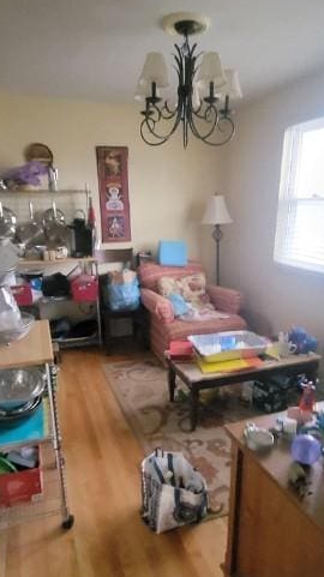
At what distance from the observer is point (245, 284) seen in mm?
4162

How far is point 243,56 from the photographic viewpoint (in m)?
2.80

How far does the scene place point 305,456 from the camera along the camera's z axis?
103 centimetres

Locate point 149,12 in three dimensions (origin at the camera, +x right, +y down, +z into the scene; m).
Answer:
(-0.06, -1.42, 2.17)

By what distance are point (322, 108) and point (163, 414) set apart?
2.61 meters

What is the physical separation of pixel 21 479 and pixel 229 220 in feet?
10.6

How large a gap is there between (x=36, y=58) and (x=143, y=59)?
0.73 metres

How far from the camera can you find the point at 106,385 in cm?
309

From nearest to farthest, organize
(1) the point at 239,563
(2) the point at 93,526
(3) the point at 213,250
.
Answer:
(1) the point at 239,563
(2) the point at 93,526
(3) the point at 213,250

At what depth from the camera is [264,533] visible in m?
1.12

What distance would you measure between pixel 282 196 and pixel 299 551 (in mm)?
3100

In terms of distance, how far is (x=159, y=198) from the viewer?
431cm

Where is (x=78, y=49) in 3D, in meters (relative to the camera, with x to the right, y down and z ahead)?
(-0.53, -1.52, 2.66)

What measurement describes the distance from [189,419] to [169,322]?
950mm

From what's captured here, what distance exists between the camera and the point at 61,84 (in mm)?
3416

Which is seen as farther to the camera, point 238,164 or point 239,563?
point 238,164

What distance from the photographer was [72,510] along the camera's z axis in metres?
1.76

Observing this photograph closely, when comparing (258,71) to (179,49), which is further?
(258,71)

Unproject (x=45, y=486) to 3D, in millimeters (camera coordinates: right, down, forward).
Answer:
(-621, 1060, 1903)

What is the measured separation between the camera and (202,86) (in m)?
2.15

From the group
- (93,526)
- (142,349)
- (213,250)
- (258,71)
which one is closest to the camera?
(93,526)

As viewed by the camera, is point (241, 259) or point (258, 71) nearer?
point (258, 71)

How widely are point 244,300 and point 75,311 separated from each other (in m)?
1.86
